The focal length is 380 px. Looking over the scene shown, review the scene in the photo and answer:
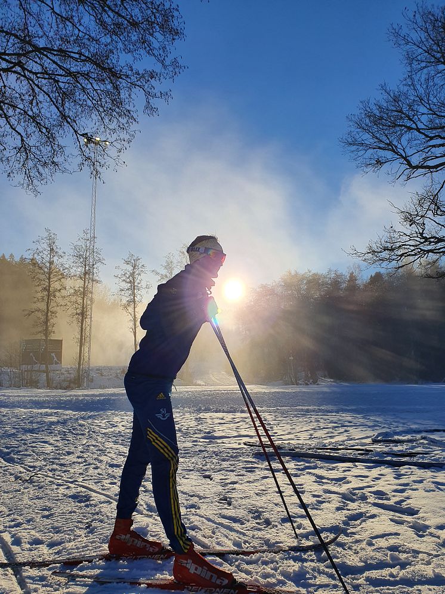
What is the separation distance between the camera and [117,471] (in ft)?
15.0

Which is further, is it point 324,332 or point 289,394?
point 324,332

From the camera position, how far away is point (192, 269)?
2637 millimetres

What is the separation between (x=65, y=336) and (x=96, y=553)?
62.1 m

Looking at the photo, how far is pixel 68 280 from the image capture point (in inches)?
1091

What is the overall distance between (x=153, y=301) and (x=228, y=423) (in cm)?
656

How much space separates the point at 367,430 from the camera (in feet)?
24.6

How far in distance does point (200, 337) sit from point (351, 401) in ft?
92.8

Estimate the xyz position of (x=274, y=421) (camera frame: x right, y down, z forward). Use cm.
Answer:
(123, 295, 901)

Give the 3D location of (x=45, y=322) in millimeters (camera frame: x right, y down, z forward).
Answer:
(-11942, 1726, 25453)

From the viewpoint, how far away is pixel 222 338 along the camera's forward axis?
2.59 meters

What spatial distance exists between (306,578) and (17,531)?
2236mm

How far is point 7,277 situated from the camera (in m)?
55.8

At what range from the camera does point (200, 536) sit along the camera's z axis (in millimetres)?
2820

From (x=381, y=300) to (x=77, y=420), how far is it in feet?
117

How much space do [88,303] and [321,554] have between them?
26863 millimetres

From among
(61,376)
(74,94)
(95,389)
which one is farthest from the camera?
(61,376)

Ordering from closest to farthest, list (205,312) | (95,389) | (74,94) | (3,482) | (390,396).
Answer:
(205,312) → (3,482) → (74,94) → (390,396) → (95,389)

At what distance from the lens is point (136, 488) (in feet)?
8.80

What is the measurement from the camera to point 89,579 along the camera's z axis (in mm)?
2238

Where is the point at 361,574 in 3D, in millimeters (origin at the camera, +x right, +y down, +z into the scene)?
(831, 1659, 2268)

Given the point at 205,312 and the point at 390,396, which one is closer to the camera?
the point at 205,312

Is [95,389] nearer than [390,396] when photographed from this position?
No
